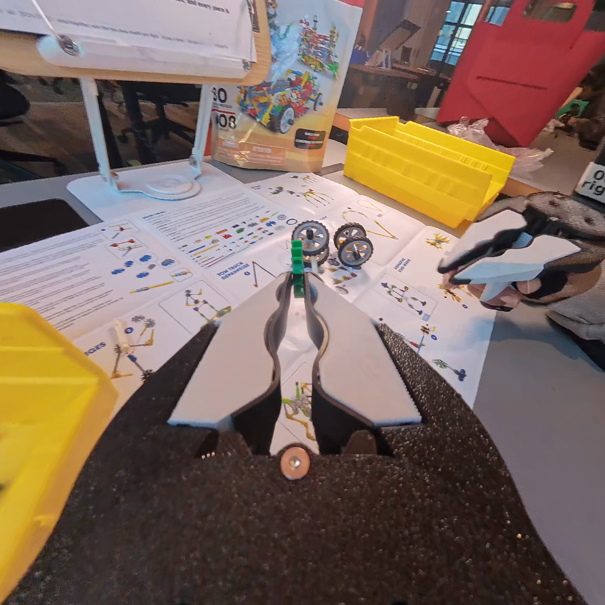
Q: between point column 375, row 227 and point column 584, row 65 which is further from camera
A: Point column 584, row 65, by depth.
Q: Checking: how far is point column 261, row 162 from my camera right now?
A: 499 millimetres from the camera.
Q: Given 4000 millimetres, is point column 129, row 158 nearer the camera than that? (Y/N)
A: Y
